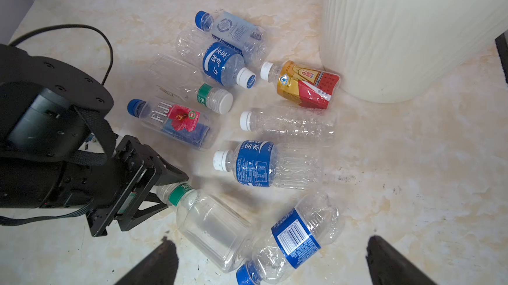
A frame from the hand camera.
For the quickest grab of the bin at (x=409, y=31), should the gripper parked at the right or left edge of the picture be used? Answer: right
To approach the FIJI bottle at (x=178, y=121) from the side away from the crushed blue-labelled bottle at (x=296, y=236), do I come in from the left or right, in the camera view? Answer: left
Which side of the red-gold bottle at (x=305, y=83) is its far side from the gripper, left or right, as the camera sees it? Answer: right
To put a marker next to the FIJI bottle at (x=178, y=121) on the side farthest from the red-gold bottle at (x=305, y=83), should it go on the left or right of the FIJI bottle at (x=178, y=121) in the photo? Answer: left
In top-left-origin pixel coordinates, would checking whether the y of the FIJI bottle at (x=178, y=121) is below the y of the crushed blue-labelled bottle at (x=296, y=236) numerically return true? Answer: yes
